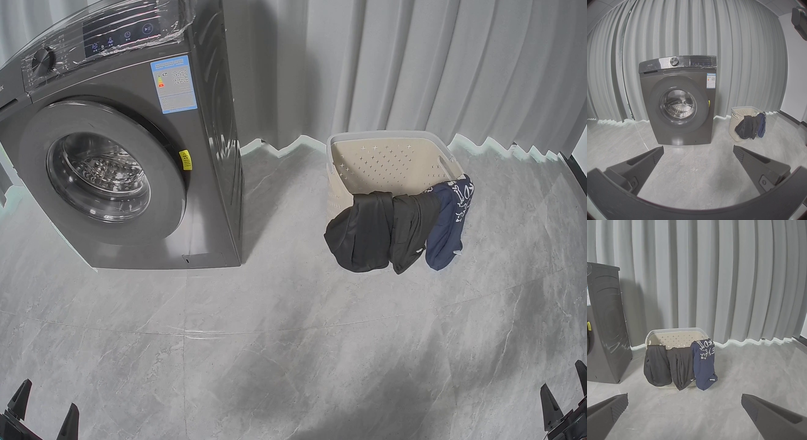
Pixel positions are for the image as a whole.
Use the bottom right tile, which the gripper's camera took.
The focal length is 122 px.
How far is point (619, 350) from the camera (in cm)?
87.7
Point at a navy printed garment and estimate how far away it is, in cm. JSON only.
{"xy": [704, 363], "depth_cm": 64.1}
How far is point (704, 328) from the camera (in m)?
1.263
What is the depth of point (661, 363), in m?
0.641
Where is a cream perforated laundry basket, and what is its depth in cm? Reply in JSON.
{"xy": [673, 334], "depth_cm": 89.2}
